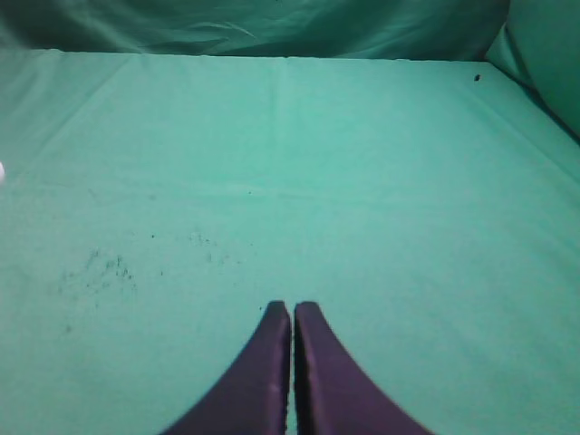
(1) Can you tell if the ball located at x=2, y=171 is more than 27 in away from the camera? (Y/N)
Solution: N
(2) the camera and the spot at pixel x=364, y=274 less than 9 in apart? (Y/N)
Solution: N
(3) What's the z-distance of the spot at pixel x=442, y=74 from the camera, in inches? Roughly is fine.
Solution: Roughly 25 in.
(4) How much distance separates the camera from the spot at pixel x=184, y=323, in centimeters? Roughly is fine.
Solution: It's roughly 29 cm from the lens.
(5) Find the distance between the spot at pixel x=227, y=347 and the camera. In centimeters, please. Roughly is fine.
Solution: 27 cm.
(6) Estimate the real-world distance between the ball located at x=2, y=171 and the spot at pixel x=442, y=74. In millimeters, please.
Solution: Best guess: 548 mm.
